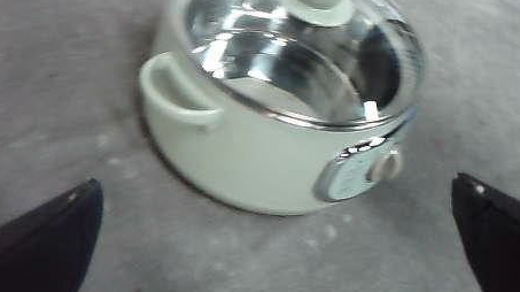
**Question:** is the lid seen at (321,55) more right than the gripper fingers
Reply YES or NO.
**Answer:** YES

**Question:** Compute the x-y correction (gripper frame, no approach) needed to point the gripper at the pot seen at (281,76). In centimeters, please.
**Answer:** 0.4 centimeters right / 11.7 centimeters down

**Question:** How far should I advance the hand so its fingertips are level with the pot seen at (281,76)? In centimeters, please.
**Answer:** 42.7 centimeters

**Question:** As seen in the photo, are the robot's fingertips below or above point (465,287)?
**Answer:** above

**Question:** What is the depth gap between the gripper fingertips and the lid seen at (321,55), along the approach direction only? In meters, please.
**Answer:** 0.430 meters

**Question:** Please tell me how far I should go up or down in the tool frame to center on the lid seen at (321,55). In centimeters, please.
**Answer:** 9.4 centimeters down

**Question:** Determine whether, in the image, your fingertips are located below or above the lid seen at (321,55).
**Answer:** below

